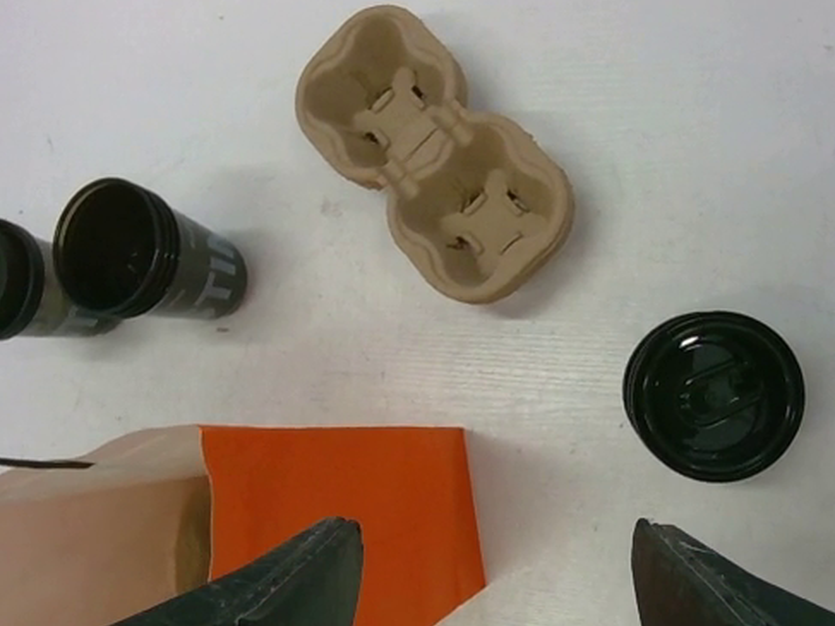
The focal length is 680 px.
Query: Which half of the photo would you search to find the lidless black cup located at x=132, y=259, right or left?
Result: Left.
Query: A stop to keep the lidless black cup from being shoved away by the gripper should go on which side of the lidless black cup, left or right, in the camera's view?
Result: Left.
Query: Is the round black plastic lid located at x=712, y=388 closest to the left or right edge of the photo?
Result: Right.
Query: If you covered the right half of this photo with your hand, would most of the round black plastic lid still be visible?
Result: No.
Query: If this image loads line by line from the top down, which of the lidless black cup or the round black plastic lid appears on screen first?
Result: The lidless black cup.
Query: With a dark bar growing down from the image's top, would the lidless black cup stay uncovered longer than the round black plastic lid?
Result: No.
